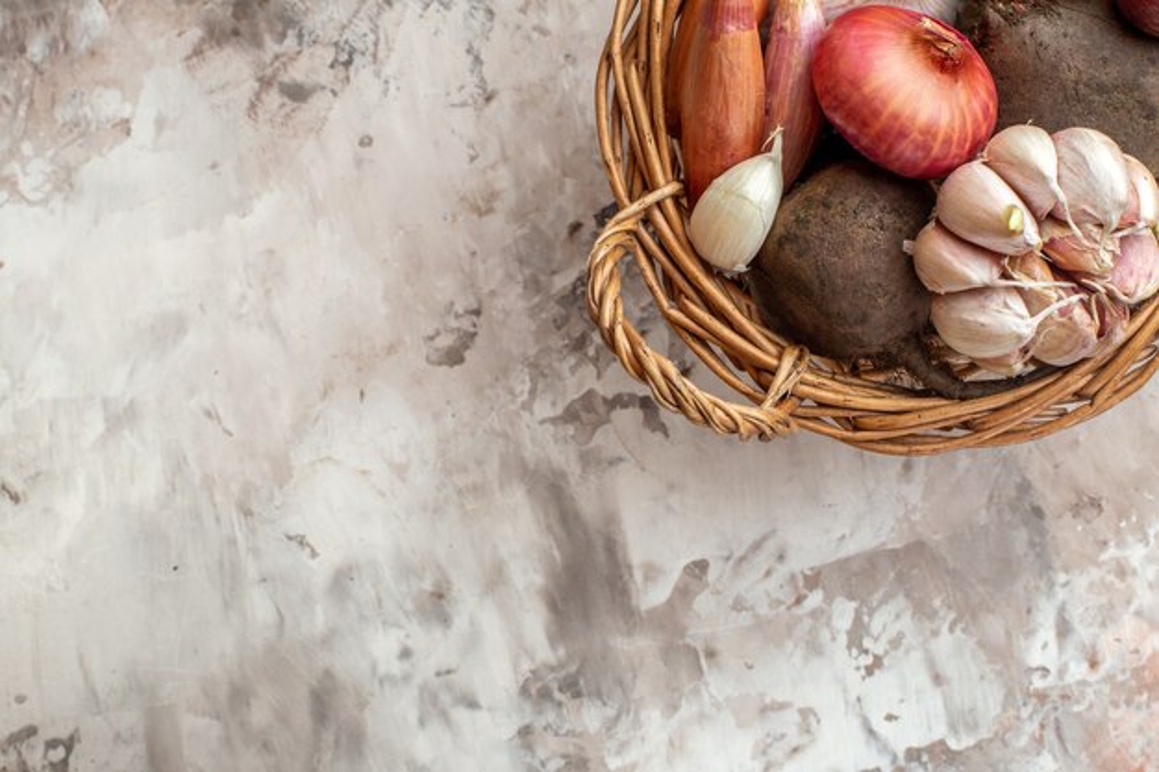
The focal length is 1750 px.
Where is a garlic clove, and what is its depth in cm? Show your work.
Pixel: (739, 211)
Endpoints: (710, 261), (780, 134)
Size in pixels = √((780 - 710)² + (261 - 134)²) = 145 px
Real size ≈ 3.8 cm
Distance from the camera = focal length × real size / size in pixels = 1750 × 3.8 / 145 = 45.9 cm
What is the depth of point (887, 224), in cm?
45.7
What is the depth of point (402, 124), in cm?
55.0
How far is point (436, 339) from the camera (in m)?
0.546
